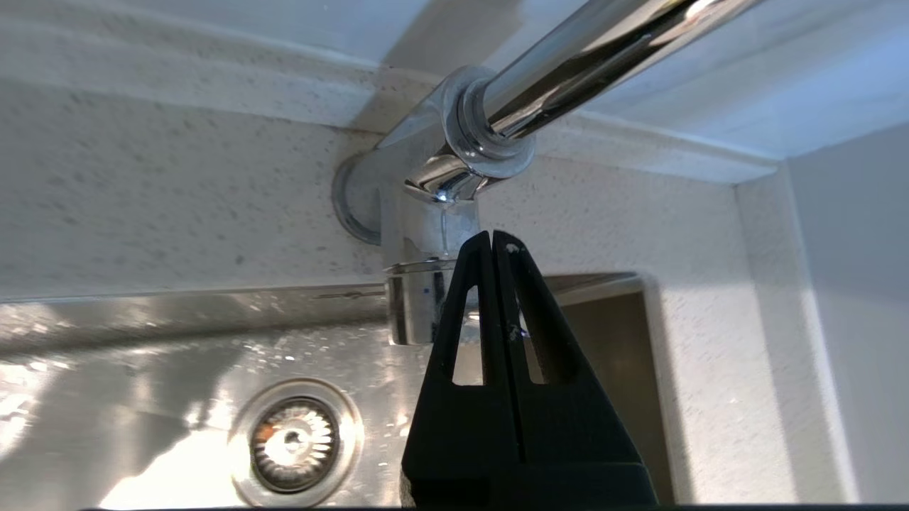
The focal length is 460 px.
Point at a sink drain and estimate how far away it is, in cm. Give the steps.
Position in the image: (298, 430)
Edge pixels: (229, 443), (361, 443)
Apparent size = 361 - 229 = 132 px
Actual size ≈ 11.6 cm
Depth = focal length * actual size / apparent size = 460 * 11.6 / 132 = 40.4 cm
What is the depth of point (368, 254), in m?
0.269
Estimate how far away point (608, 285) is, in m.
0.405
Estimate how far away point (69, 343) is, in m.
0.353
